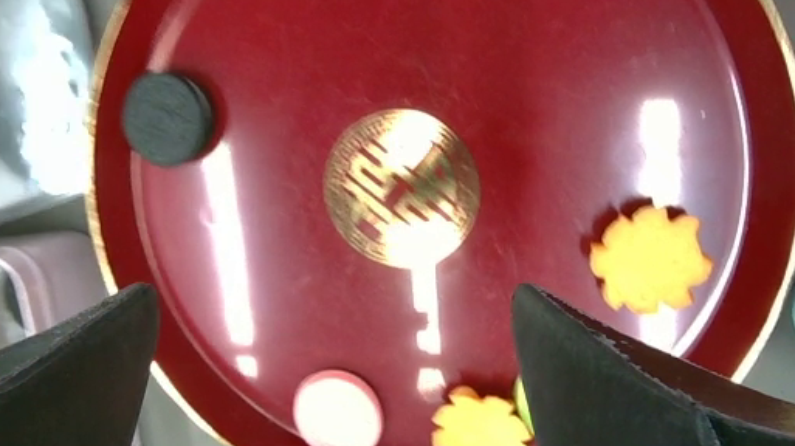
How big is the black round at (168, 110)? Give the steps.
Real size ≈ 4.3 cm
Opposite edges: (168, 75), (168, 166)
Size in pixels = 166 − 75 = 91 px
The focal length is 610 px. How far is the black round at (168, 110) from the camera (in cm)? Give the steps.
Distance = focal length × real size / size in pixels = 610 × 4.3 / 91 = 28.8 cm
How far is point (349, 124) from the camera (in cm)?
27.6
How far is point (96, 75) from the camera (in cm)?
28.2
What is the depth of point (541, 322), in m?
0.127
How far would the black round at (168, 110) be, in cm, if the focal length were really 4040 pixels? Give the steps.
Distance = focal length × real size / size in pixels = 4040 × 4.3 / 91 = 190.9 cm
